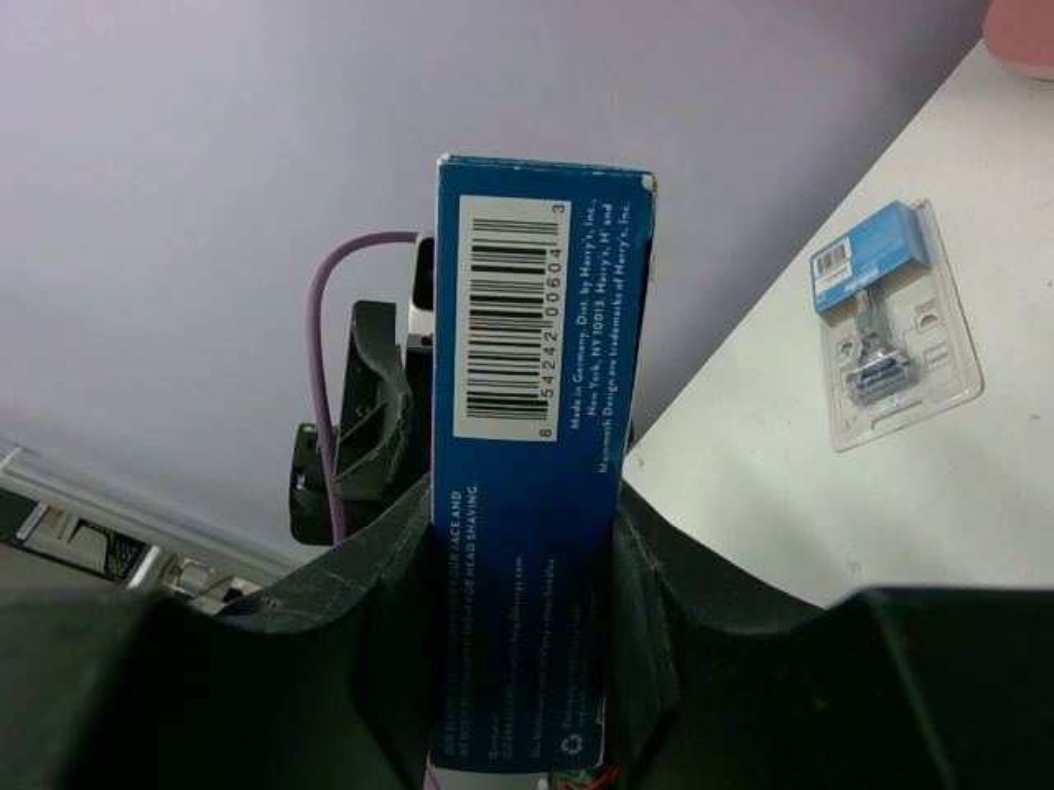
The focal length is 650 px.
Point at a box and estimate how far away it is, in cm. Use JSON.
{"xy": [544, 246], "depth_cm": 9.9}
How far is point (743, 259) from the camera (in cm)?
64.7
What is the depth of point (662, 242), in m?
0.632
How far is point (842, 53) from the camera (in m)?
0.565
